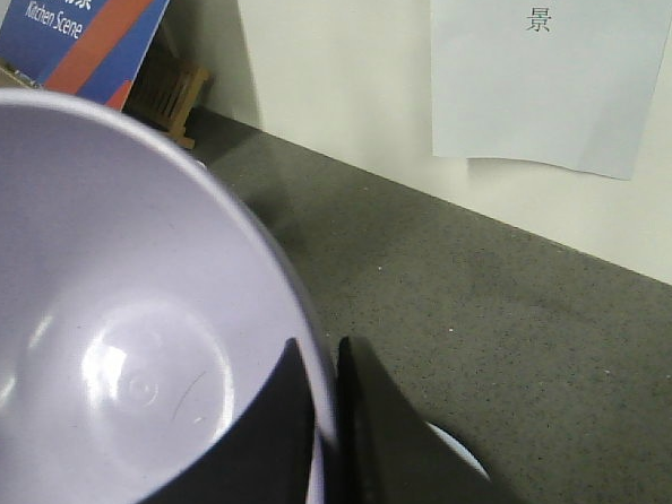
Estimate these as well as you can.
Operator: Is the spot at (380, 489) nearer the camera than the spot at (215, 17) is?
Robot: yep
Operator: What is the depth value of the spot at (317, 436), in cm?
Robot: The camera is 9.7 cm from the spot at (317, 436).
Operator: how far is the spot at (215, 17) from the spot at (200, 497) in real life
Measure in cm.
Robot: 93.6 cm
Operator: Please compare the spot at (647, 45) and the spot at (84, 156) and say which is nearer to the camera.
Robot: The spot at (84, 156) is closest.
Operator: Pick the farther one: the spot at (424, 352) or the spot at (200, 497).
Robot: I'd go with the spot at (424, 352).
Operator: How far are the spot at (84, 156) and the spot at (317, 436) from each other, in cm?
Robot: ~8.5 cm
